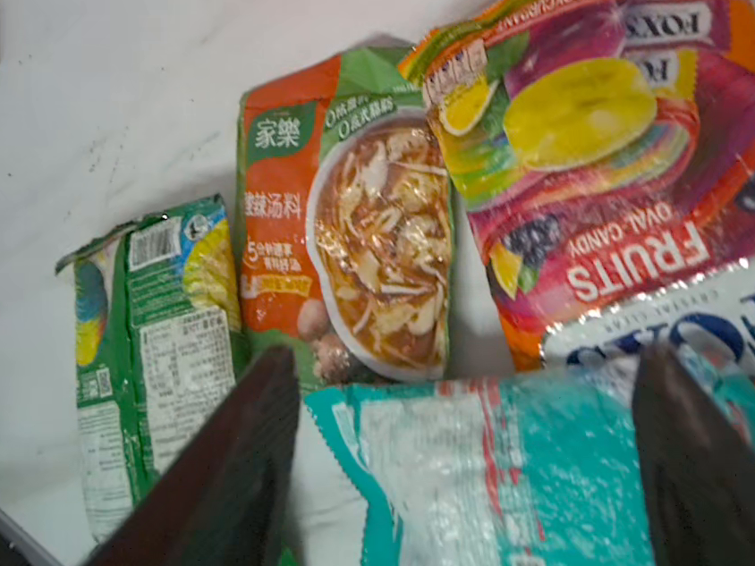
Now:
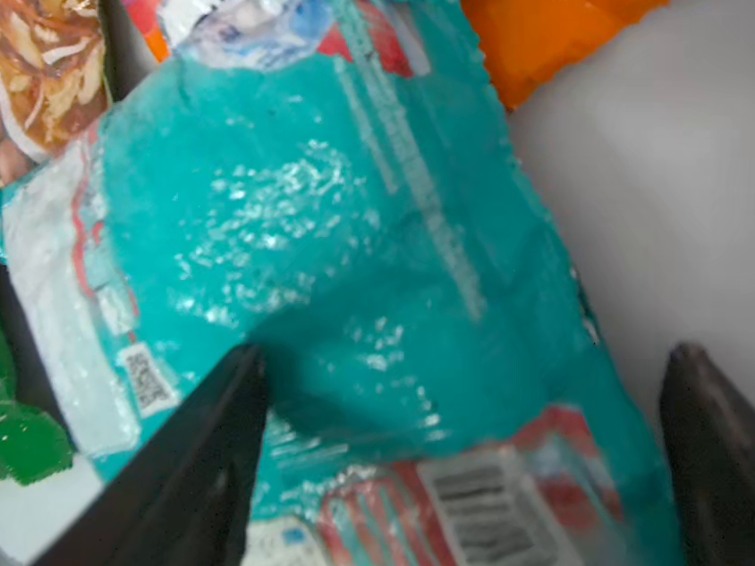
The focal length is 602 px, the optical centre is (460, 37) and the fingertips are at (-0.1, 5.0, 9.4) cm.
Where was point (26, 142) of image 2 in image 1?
[354, 344]
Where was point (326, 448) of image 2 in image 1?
out of view
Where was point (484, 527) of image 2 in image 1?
out of view
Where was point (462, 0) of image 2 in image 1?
out of view
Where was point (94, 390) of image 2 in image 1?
out of view
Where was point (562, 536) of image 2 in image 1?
out of view
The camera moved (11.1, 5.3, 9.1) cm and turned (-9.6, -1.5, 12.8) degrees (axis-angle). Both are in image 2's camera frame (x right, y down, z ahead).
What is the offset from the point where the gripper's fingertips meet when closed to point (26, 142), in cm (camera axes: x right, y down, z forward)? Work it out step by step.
In image 1: (354, 344)
Lens distortion: small
Without the rotation = (354, 344) rotated by (9.6, 1.5, -12.8) degrees = (432, 239)
Disparity in x = 432 - 26 = 406 px
Pixels from centre = 432 - 460 = -28 px
Depth = (focal length * move right - pixels from centre * move ahead) / disparity = (602 * 11.1 - (-28) * 9.1) / 406 = (6682.2 - (-254.8)) / 406 = 6937 / 406 = 17.1 cm
Right of the camera ≈ -12.3 cm
Down from the camera ≈ 2.8 cm
From the fingertips = (right, down, depth) - fingertips = (-12.3, 2.8, 17.1) - (-0.1, 5.0, 9.4) = (-12.2, -2.2, 7.7) cm
If I closed now, would that point be between the fingertips? no
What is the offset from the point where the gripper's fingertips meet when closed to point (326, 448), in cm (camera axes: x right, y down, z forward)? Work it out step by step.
In image 1: out of view, so can't triangulate
Depth ≈ 8.8 cm
Right of the camera ≈ -2.0 cm
Down from the camera ≈ 5.6 cm
From the fingertips = (right, down, depth) - fingertips = (-2.0, 5.6, 8.8) - (-0.1, 5.0, 9.4) = (-1.9, 0.6, -0.6) cm
If I closed now, would that point be between the fingertips? yes
